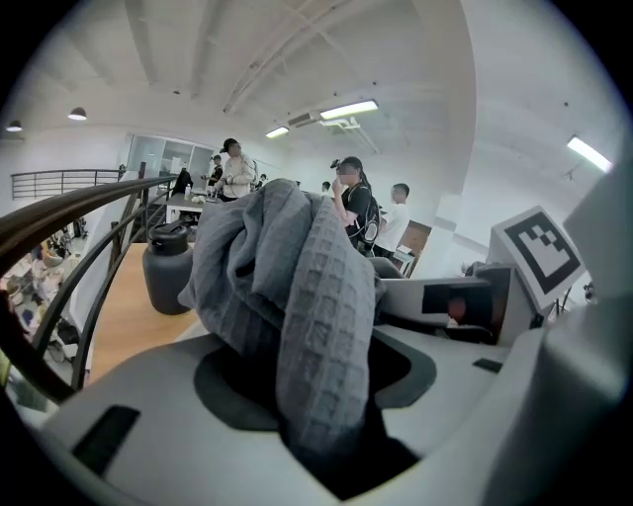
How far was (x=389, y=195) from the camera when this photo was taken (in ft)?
9.724

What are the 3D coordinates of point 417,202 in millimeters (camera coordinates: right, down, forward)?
(2059, -945, 2569)

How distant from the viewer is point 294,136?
4336 millimetres

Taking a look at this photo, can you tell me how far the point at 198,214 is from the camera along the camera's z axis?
251.7 cm

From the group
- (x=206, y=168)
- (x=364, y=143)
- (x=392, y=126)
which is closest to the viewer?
(x=392, y=126)

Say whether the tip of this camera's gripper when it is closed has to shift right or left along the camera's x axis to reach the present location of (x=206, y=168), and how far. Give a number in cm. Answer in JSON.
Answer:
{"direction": "left", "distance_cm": 403.0}

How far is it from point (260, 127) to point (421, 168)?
17.264ft

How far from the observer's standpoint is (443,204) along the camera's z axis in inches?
78.65

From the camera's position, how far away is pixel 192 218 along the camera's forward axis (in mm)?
2453

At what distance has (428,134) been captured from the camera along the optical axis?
202.1cm

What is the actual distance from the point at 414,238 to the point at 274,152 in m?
5.575

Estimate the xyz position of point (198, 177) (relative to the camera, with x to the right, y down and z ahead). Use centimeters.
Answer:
(-428.6, -263.9, 432.2)

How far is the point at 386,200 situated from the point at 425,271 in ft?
5.566

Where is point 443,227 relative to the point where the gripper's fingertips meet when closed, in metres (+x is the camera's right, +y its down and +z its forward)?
(2.225, -0.424, 1.996)

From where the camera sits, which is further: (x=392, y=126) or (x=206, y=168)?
(x=206, y=168)

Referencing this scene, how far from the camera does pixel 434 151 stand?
2.184 meters

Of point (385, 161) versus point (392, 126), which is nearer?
point (392, 126)

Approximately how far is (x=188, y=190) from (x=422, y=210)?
3.902 meters

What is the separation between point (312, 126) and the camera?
139.15 inches

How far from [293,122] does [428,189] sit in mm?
3209

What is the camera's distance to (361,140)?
2778 millimetres

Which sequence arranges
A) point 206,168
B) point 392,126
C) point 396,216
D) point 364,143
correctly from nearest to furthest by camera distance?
point 396,216 < point 392,126 < point 364,143 < point 206,168

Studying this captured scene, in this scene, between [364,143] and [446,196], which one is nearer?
[446,196]

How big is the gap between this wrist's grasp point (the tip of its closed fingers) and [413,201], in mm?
3371

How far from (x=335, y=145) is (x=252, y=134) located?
9.938 feet

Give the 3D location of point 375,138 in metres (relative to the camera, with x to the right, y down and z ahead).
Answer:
(1.402, -2.576, 2.863)
